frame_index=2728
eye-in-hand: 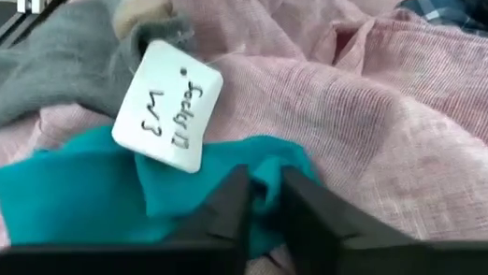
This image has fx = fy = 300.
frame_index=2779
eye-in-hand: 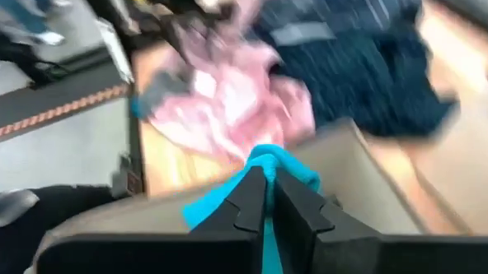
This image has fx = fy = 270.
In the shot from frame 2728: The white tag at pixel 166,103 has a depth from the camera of 112 millimetres.
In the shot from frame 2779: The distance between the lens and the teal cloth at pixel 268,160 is 99 millimetres.
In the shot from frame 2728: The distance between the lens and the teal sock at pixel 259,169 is 103 millimetres.
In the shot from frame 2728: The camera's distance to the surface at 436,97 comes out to 128 millimetres.
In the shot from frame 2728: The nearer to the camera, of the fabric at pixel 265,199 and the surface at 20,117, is the fabric at pixel 265,199.
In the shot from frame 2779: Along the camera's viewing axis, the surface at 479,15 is 531 millimetres out.
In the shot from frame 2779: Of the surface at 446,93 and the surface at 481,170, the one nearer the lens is the surface at 481,170.
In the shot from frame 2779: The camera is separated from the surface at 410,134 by 427 millimetres.
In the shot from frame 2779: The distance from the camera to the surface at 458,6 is 559 millimetres.
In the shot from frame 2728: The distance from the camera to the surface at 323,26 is 166 millimetres.
